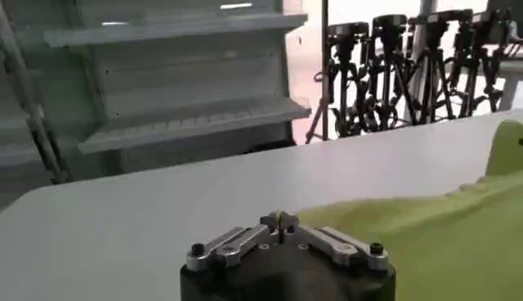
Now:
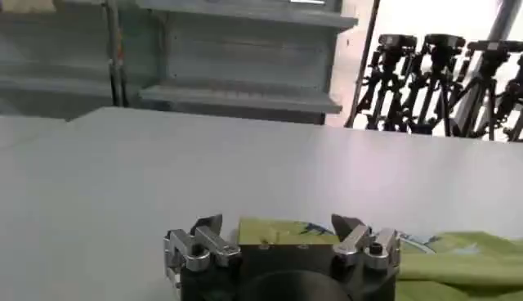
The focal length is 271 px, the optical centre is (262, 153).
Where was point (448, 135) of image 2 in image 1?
[410, 111]
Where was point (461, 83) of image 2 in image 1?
[410, 59]
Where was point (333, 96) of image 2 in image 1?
[298, 99]
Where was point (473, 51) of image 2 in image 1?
[414, 26]
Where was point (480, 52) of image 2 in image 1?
[421, 26]
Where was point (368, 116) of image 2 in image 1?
[335, 110]
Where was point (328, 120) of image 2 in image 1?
[295, 126]
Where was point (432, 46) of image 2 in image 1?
[380, 28]
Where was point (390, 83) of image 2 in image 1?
[349, 73]
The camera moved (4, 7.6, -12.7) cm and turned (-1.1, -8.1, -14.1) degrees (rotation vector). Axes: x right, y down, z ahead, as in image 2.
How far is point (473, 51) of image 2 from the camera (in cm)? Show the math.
Match in image 1: (414, 26)
Lens distortion: small
Corrected for the turn = (414, 26) rotated by (1.1, 8.1, 14.1) degrees = (502, 56)
Parallax in x = 502 - 473 = 29 px
Pixels from centre = 502 - 262 = 240 px
Depth = (focal length * move right - pixels from centre * move ahead) / parallax = (271 * 4 - 240 * (-12.7)) / 29 = (1084 - (-3048)) / 29 = 4132 / 29 = 142.5 cm
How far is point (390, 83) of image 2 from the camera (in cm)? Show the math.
Match in image 1: (349, 73)
Lens distortion: small
Corrected for the turn = (349, 73) rotated by (1.1, 8.1, 14.1) degrees = (413, 92)
Parallax in x = 413 - 390 = 23 px
Pixels from centre = 413 - 262 = 151 px
Depth = (focal length * move right - pixels from centre * move ahead) / parallax = (271 * 4 - 151 * (-12.7)) / 23 = (1084 - (-1917.7)) / 23 = 3001.7 / 23 = 130.5 cm
